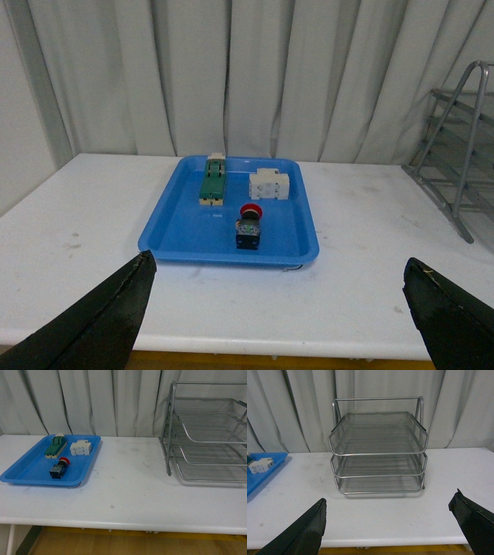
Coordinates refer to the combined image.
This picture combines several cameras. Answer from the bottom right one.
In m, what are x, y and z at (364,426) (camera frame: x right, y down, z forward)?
(-0.027, -0.165, 0.667)

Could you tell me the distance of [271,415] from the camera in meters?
0.623

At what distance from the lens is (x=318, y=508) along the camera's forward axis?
0.087 meters

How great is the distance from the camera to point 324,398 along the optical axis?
1.951 ft

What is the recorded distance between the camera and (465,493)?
481 mm

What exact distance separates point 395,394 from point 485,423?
40.0 cm

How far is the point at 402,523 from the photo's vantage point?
39.2 cm

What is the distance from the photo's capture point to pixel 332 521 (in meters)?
0.401

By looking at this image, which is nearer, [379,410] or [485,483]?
[485,483]

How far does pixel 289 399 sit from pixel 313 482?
343mm

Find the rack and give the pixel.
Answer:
(378, 443)

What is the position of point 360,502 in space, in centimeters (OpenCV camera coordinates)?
(-3.0, 11.3, 45.6)

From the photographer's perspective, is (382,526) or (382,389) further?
(382,389)

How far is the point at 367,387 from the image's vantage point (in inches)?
22.80

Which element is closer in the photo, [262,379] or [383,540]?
[383,540]

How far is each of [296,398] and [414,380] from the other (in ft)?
1.493

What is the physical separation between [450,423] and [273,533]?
0.737 metres

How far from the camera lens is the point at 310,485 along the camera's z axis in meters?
0.529
